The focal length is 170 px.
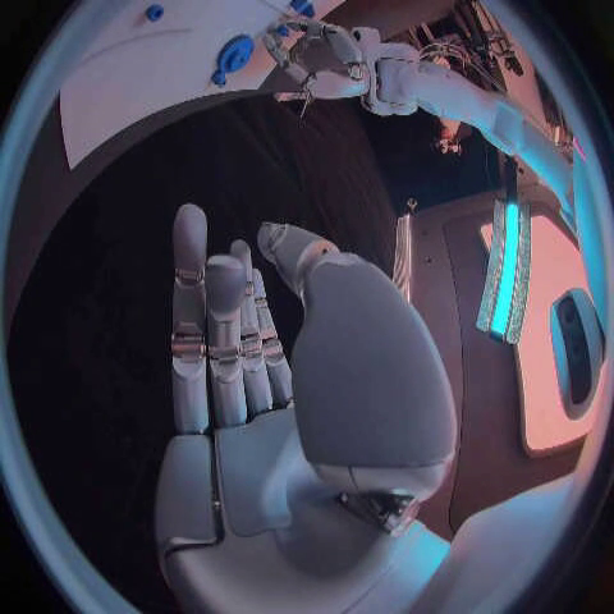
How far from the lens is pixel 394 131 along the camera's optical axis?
5.429 feet

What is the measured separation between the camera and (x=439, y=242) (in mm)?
1756

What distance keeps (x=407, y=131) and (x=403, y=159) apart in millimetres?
345

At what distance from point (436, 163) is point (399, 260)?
4.363 ft

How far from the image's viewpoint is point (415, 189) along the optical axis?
2090mm

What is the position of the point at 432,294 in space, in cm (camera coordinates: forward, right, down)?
(155.7, 141.6, -9.3)

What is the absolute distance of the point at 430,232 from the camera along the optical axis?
6.337 feet

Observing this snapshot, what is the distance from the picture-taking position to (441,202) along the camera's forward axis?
200.2 centimetres

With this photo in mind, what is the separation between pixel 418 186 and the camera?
202.6cm

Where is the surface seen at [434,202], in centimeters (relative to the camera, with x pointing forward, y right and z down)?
(206.4, 207.7, -130.2)

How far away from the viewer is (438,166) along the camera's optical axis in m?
1.701

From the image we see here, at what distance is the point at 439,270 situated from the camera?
63.44 inches

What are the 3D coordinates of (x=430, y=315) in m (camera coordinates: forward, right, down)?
(1.485, 1.313, 0.080)

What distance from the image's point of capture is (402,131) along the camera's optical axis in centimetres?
161.2
